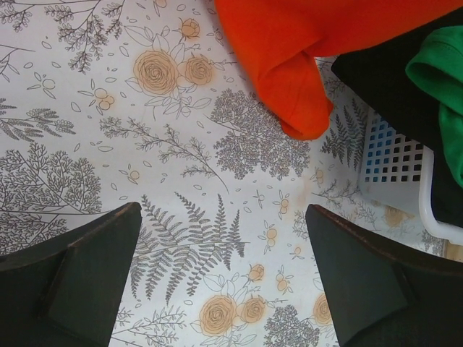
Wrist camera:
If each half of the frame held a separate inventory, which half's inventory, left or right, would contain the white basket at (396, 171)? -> Right.
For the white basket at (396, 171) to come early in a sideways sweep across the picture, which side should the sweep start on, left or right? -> Right.
